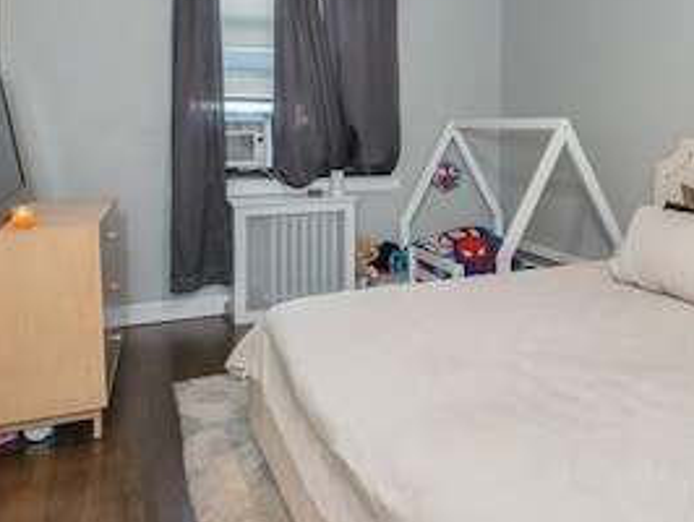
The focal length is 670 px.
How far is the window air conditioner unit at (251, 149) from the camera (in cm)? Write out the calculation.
Edges: (249, 120), (249, 173)
Actual size ≈ 32.5 cm
Size in pixels = 173 - 120 = 53 px
Depth = focal length · actual size / size in pixels = 670 · 32.5 / 53 = 410.8 cm
